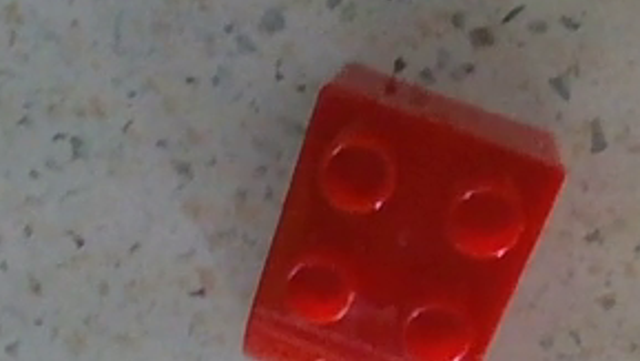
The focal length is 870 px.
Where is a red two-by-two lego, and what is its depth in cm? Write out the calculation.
Position in the image: (406, 249)
Edge pixels: (283, 205), (517, 288)
Apparent size = sqrt((517 - 283)^2 + (288 - 205)^2) = 248 px
True size: about 3.1 cm
Depth = focal length * true size / apparent size = 870 * 3.1 / 248 = 10.9 cm
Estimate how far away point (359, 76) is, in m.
0.114
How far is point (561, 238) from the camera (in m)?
0.126
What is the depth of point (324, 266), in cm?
11.0
